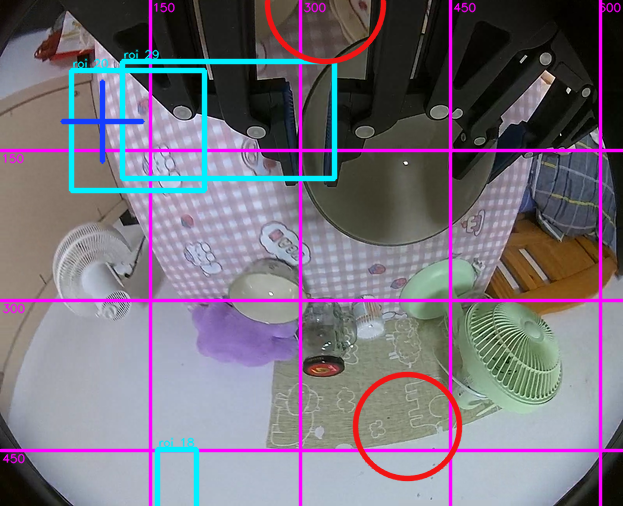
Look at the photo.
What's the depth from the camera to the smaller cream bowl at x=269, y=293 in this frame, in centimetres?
39.9 cm or so.
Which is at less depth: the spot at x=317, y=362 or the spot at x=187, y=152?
The spot at x=187, y=152 is closer.
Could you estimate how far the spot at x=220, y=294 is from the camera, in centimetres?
45.3 cm or so.
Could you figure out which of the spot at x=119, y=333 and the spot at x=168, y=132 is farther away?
Probably the spot at x=119, y=333.
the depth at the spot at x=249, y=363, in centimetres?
41.8 cm, roughly.
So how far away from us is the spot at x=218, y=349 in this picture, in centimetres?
Depth: 41.0 cm.
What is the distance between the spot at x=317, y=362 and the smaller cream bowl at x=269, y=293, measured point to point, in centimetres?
Just about 14.2 cm.
